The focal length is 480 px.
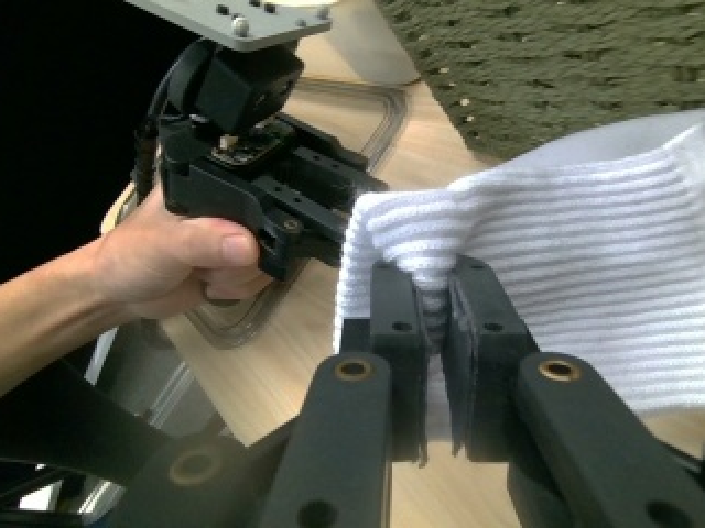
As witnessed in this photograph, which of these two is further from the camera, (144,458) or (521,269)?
(144,458)

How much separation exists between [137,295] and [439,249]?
200 millimetres

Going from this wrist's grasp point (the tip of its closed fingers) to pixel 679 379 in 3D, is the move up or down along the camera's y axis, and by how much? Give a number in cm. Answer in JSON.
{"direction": "down", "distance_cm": 1.8}

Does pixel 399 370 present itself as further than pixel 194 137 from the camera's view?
No

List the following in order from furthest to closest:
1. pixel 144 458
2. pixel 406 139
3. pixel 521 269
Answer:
pixel 144 458 → pixel 406 139 → pixel 521 269

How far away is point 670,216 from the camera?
0.098m

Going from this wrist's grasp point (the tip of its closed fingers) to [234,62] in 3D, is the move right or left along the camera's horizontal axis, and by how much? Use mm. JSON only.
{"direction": "left", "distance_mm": 63}

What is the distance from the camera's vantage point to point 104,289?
0.253m

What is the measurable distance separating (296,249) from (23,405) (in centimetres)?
38.1

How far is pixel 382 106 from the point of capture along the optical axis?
0.320 meters

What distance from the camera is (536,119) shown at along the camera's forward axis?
0.623 feet

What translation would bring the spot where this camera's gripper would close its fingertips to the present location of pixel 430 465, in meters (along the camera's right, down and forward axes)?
(0.015, 0.074, 0.076)

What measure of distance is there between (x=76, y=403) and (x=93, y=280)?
0.929 ft

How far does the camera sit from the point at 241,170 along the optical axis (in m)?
0.210

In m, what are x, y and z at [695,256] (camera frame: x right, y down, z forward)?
(0.076, -0.002, 0.100)

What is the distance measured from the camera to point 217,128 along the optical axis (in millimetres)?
212

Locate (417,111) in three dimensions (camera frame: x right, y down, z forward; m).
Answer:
(0.041, -0.096, 0.298)

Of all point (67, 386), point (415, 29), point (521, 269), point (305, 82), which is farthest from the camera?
point (67, 386)

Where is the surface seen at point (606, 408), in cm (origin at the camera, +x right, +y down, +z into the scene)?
(3.2, 1.8, 5.9)

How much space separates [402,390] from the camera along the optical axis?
78 millimetres

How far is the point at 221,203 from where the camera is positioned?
205 mm

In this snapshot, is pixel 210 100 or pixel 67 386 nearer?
pixel 210 100

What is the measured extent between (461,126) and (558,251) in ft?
0.518

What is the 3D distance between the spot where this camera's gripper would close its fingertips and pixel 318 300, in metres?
0.164

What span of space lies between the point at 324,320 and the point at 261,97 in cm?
11.7

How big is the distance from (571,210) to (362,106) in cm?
26.3

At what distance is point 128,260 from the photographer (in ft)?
0.765
